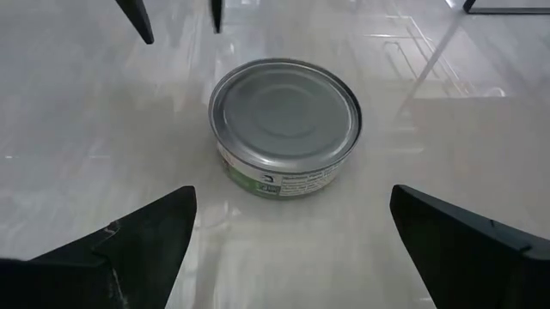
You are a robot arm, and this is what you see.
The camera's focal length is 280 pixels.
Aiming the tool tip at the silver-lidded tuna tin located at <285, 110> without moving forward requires 0.4 cm left and 2.3 cm up.
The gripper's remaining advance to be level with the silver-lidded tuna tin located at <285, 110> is 5.9 cm.
